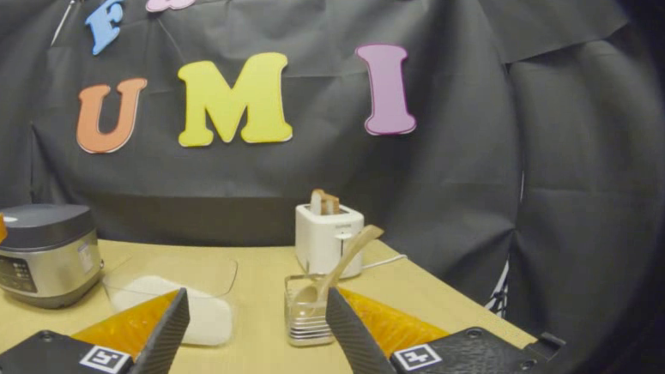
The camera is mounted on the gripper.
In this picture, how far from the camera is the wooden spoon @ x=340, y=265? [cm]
38.8 centimetres.

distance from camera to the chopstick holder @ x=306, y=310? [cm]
35.3 centimetres.

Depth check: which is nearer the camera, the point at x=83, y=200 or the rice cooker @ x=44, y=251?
The rice cooker @ x=44, y=251.

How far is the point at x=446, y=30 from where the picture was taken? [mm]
752 millimetres.

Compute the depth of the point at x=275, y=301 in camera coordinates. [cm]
48.9 centimetres.

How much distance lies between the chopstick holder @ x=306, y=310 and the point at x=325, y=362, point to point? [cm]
9.2 centimetres.

